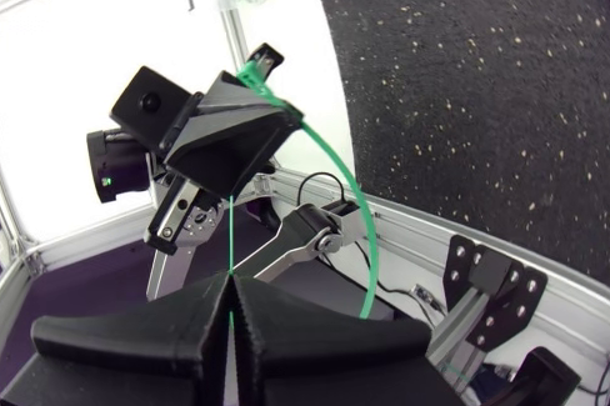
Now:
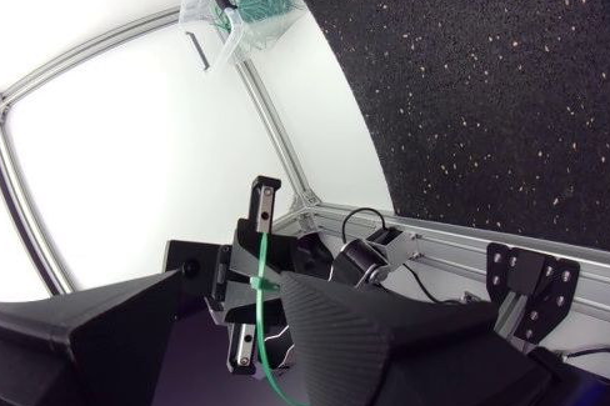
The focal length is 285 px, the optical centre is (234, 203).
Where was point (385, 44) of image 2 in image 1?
[381, 13]
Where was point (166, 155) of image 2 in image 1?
hidden
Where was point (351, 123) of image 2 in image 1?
[328, 88]
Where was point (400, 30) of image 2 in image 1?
[400, 2]
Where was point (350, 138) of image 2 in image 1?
[323, 103]
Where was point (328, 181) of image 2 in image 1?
[291, 146]
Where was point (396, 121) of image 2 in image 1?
[376, 92]
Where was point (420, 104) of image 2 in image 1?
[405, 78]
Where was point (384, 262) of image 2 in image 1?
[337, 232]
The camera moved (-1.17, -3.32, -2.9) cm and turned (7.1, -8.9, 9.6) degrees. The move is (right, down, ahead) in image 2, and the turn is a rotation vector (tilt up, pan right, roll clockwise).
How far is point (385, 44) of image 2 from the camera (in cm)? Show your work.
Match in image 1: (381, 13)
Lens distortion: too large to triangulate
Depth by eye: about 32.0 cm
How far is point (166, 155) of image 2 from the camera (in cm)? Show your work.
Match in image 1: hidden, so can't triangulate
Depth by eye: about 75.7 cm
